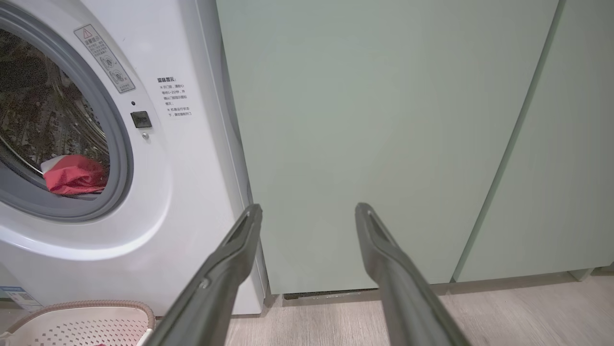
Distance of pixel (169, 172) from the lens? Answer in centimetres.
I'd estimate 36.7cm.

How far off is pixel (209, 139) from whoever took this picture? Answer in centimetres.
33.1cm.

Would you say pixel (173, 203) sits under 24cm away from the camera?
no

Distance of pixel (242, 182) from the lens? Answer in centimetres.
Roughly 39.4cm from the viewpoint.

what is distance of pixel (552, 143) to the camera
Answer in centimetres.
About 37.4cm.

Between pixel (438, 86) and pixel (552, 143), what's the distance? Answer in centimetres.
Around 24.2cm, point to point.

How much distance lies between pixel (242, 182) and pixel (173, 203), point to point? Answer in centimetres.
It comes to 11.9cm.

